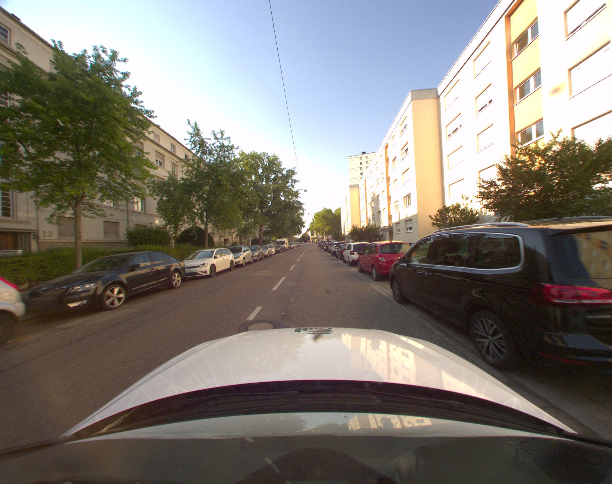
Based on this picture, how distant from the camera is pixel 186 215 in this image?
20663mm

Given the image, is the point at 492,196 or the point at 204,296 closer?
the point at 204,296

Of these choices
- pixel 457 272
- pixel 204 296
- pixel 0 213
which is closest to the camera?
pixel 457 272

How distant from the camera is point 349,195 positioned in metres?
60.7

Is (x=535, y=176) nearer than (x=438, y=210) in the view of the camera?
Yes

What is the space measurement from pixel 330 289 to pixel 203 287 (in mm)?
4870

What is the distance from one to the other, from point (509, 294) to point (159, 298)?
28.3ft

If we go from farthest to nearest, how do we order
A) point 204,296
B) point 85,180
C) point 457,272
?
point 85,180
point 204,296
point 457,272

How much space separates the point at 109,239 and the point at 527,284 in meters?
27.6

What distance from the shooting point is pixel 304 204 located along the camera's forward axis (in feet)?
156

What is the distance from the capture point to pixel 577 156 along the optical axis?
7336 mm

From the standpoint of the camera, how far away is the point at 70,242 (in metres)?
17.4

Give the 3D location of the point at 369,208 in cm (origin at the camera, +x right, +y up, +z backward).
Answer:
(1248, 674, -4790)

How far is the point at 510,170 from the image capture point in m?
8.45

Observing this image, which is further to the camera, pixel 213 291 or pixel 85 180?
pixel 85 180

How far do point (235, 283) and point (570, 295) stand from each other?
902 cm

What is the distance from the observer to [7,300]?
387cm

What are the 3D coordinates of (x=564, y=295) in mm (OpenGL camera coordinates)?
(2383, -505, -2149)

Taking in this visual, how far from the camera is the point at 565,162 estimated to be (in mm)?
7346

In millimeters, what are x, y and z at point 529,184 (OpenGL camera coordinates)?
(7975, 2027, -8341)

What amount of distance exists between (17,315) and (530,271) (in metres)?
7.52

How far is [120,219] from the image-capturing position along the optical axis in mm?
21867

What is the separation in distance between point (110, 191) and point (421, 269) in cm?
1385
